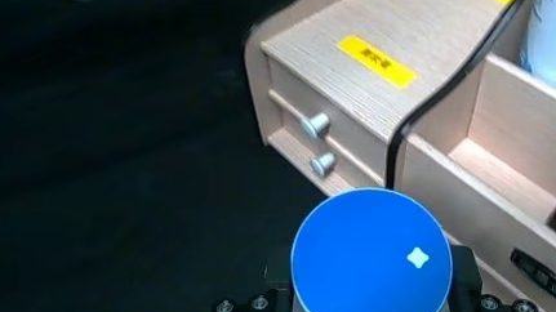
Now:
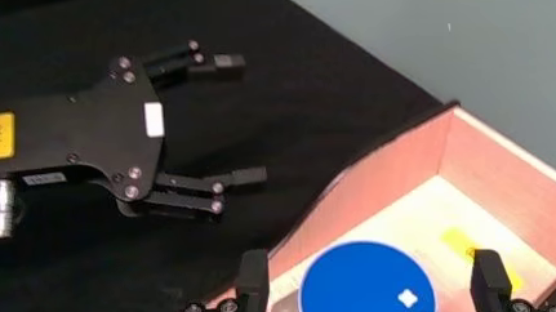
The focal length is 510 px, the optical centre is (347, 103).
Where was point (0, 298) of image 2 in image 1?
[81, 89]
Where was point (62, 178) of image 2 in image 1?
out of view
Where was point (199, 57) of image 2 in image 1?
out of view
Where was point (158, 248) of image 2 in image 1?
[206, 47]
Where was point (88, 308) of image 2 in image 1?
[157, 90]
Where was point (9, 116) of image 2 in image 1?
out of view
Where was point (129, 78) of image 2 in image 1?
out of view
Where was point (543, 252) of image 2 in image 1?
out of view
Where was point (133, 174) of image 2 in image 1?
out of view
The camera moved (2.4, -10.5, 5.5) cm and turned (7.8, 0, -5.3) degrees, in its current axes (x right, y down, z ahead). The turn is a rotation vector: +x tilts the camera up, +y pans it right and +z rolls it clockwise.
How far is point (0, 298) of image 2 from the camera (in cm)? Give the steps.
In image 1: (81, 89)
Lens distortion: small
With the camera's turn undone = (81, 89) rotated by (-7.8, 0, 5.3) degrees = (80, 134)
Shift in y = 134 - 298 = -164 px
Pixels from centre = 134 - 103 = 31 px
Depth = (focal length · move down - pixels from centre · move ahead) / shift = (510 · (-10.5) - 31 · 5.5) / (-164) = (-5355 - 170.5) / (-164) = -5525.5 / (-164) = 33.7 cm
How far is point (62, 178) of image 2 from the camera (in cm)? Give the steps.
In image 1: out of view, so can't triangulate
Depth by eye ≈ 26.0 cm
